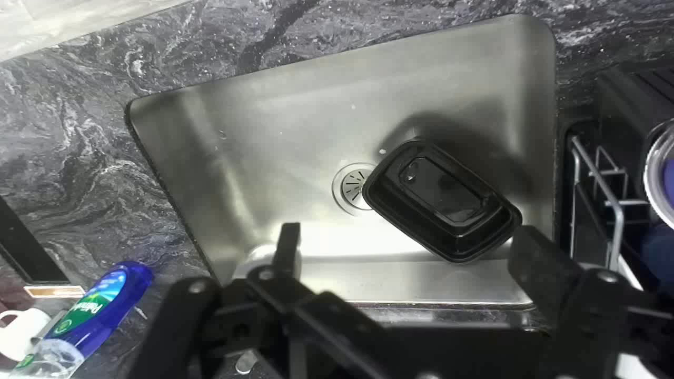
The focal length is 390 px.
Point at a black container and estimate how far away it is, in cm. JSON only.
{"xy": [427, 193], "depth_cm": 63.7}
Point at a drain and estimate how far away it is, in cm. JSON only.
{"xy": [352, 175], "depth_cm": 67.1}
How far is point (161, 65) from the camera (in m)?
0.484
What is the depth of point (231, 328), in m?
0.112
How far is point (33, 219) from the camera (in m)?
0.698
